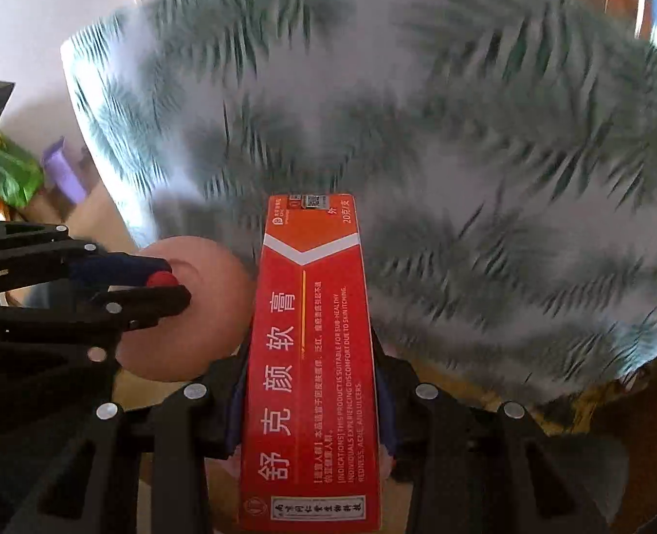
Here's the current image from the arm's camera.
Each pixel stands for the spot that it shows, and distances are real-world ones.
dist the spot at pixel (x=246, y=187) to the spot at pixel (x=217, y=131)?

6.8 centimeters

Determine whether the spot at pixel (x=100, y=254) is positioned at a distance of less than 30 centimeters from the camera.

yes

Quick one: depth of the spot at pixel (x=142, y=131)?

27.4 centimeters

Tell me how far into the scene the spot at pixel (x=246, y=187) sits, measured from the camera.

28.5 centimeters

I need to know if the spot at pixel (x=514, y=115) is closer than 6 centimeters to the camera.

no

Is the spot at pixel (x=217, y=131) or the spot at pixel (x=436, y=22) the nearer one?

the spot at pixel (x=436, y=22)

